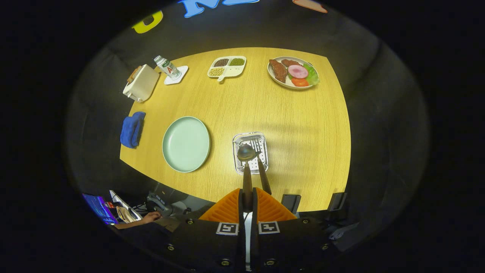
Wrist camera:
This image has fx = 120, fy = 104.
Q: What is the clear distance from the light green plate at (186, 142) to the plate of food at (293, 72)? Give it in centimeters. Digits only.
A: 29.6
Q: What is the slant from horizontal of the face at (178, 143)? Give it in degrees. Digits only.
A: 4
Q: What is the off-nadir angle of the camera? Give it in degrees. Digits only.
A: 17
